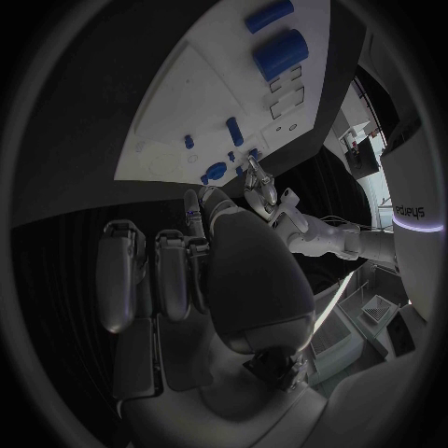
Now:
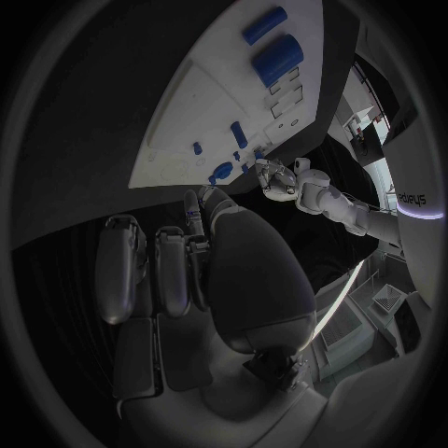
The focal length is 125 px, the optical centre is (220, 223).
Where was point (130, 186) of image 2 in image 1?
[115, 177]
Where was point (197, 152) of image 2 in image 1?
[188, 146]
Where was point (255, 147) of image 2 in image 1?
[250, 149]
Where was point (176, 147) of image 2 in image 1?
[166, 139]
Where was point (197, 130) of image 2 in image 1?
[189, 121]
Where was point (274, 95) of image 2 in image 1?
[274, 94]
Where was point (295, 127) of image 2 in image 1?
[293, 132]
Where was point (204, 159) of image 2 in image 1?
[197, 155]
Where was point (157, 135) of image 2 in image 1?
[145, 122]
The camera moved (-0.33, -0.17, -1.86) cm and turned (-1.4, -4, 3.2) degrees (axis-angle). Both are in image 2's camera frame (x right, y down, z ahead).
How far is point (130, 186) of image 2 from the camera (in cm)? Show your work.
Match in image 1: (115, 177)
Lens distortion: too large to triangulate
Depth by eye: about 21.3 cm
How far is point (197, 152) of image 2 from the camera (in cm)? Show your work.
Match in image 1: (188, 146)
Lens distortion: too large to triangulate
Depth by eye: about 19.1 cm
